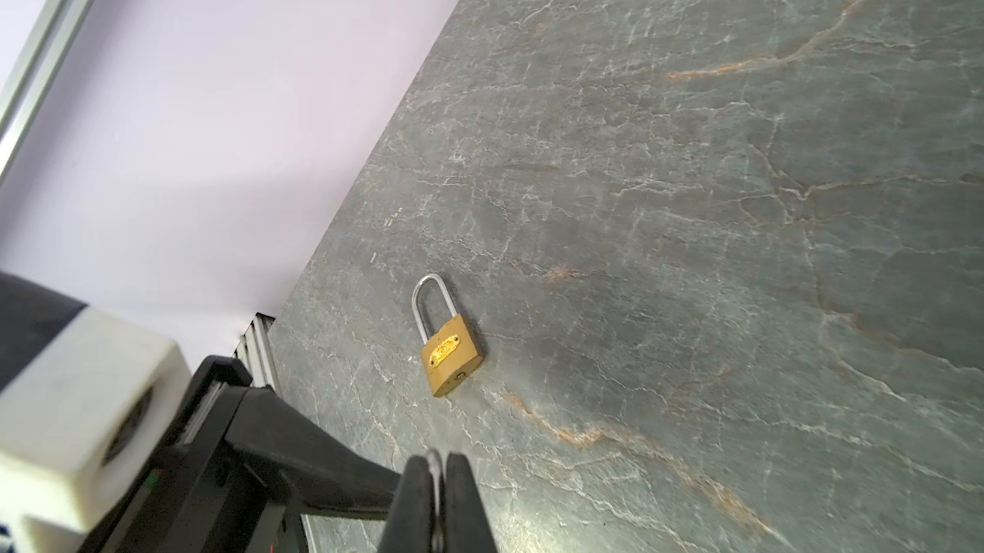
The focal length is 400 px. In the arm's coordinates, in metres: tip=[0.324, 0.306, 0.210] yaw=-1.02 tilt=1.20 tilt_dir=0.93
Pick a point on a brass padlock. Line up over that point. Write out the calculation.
Brass padlock: pixel (449, 355)
Going straight down, the gripper lands at: (687, 507)
Gap right in the image ≈ -0.149 m
Gap up in the image ≈ 0.111 m
Image right, in the arm's axes = (cos(yaw), sin(yaw)) = (cos(-1.02), sin(-1.02)) = (0.523, -0.852)
Image up, in the arm's axes = (-sin(yaw), cos(yaw)) = (0.852, 0.523)
Move = gap right × image right + gap up × image up = -0.149 × (0.523, -0.852) + 0.111 × (0.852, 0.523) = (0.017, 0.185) m
Target = tip + move = (0.324, 0.306) + (0.017, 0.185) = (0.341, 0.491) m
Distance to move = √(0.017² + 0.185²) = 0.186 m
Lined up before moving (within 0.02 m)? 0.186 ≥ 0.02, so no
